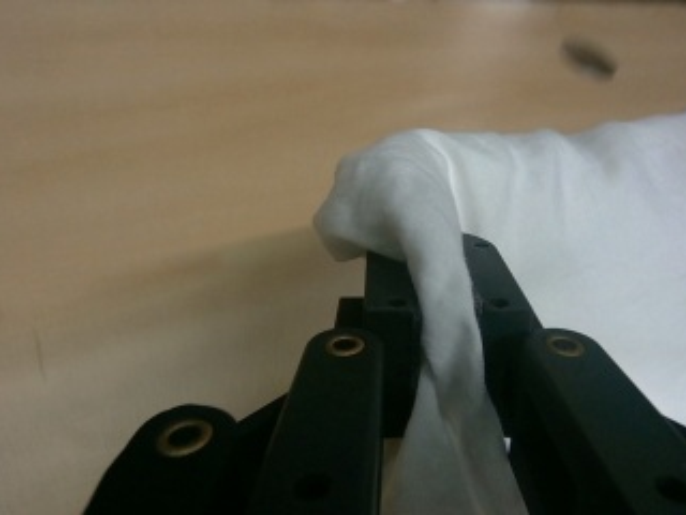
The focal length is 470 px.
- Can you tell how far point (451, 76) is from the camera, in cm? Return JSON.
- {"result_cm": 29.7}
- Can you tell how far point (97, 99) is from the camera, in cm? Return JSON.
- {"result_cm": 22.9}
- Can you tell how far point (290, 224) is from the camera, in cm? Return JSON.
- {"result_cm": 20.6}
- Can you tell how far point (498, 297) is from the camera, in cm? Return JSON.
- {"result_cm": 8.2}
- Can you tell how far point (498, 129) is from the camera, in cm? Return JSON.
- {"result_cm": 27.4}
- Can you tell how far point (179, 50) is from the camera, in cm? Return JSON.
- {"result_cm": 26.1}
